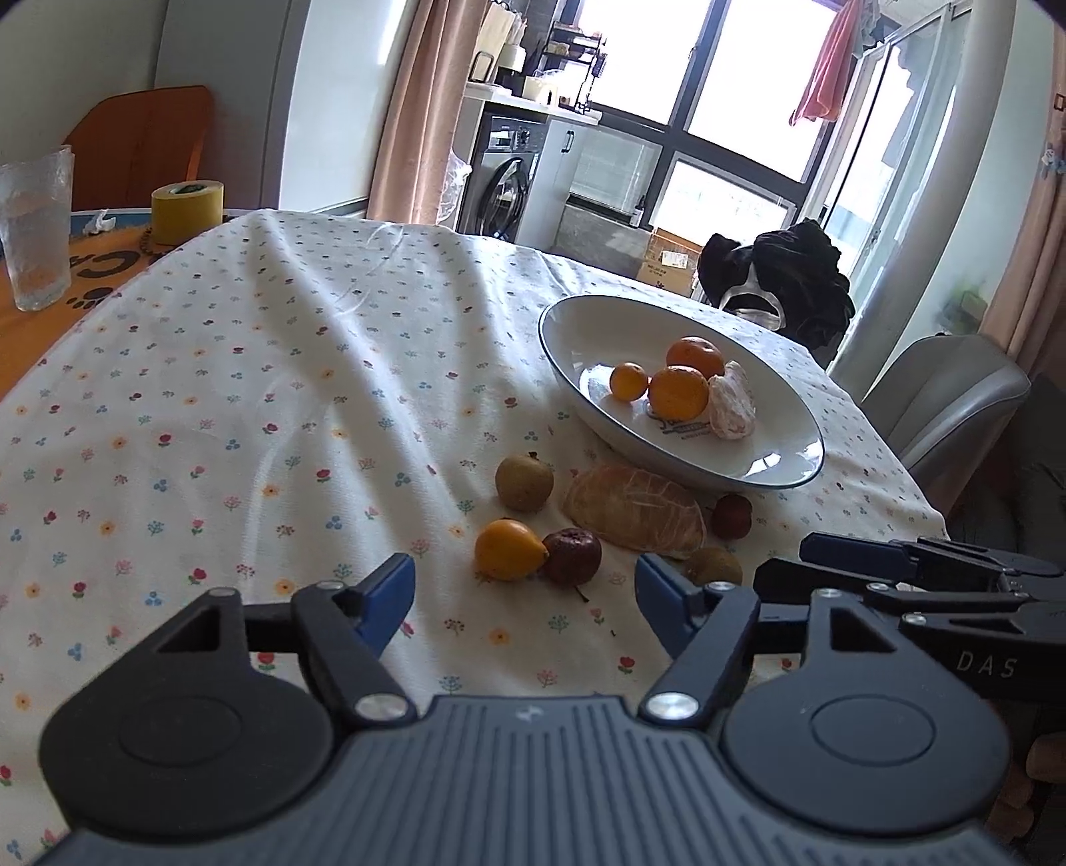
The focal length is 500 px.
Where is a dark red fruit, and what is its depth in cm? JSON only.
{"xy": [571, 557], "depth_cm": 19.5}
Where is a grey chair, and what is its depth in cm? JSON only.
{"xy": [947, 400], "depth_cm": 85.8}
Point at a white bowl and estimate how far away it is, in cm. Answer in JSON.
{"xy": [787, 467], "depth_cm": 28.4}
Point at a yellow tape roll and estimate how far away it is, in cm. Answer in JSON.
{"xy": [187, 210], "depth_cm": 35.6}
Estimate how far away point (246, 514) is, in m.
0.18
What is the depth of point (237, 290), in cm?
31.7
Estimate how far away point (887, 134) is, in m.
1.41
